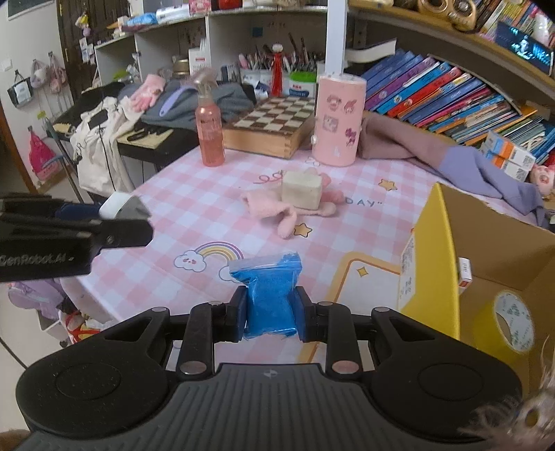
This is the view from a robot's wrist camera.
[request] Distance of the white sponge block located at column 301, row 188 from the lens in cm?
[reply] 33.9 centimeters, roughly.
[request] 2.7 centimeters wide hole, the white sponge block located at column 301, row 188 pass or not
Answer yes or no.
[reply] No.
